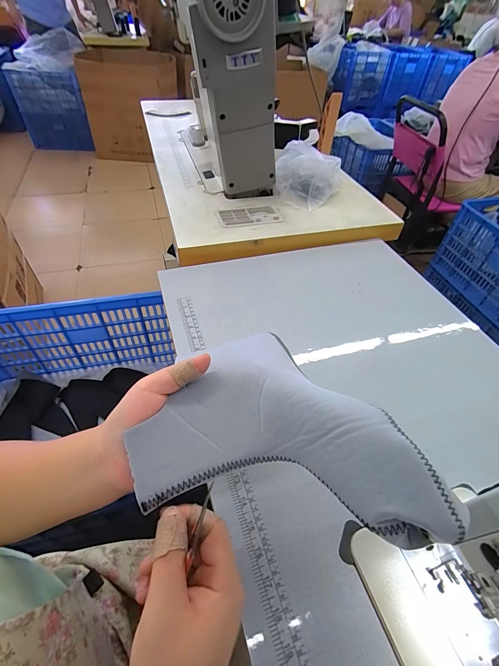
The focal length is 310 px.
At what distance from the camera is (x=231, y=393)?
0.847 feet

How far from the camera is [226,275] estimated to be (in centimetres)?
66.5

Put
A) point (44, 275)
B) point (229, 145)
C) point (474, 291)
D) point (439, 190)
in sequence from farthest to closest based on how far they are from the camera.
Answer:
point (44, 275) > point (439, 190) > point (474, 291) > point (229, 145)

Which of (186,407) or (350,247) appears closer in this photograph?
(186,407)

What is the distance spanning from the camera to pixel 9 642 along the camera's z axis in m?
0.201

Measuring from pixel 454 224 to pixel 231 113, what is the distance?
120.7 cm

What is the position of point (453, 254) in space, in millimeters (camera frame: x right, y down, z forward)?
(935, -358, 1426)

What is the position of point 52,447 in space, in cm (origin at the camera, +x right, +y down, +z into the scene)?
(-17.4, 10.1, 27.3)

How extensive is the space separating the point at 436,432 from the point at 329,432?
45.1 centimetres

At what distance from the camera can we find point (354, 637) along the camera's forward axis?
28.7 centimetres

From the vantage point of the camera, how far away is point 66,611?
259mm

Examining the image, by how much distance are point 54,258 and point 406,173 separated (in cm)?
211.8

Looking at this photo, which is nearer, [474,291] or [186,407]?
[186,407]

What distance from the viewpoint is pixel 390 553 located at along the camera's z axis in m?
0.331

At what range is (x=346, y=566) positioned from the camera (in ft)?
1.058

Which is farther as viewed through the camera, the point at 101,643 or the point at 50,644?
the point at 101,643

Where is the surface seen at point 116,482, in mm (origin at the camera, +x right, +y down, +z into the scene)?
(-101, 114, 236)

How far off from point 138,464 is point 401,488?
0.174 meters

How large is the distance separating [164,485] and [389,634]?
0.268 metres

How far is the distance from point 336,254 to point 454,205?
4.115 feet

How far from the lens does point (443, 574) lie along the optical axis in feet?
1.048

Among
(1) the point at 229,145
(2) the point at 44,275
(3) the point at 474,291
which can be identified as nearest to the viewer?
(1) the point at 229,145

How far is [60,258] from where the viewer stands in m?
1.788
